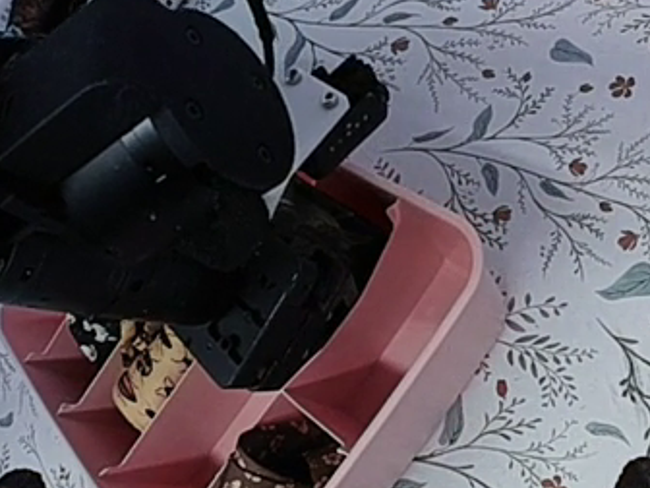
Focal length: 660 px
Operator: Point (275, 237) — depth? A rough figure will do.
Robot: 11 inches
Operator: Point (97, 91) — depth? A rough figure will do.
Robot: 6 inches
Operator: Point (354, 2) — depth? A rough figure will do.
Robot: 20 inches
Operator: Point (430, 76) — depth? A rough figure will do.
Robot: 18 inches
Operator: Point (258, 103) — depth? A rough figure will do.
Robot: 7 inches
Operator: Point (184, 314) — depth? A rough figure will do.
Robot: 10 inches
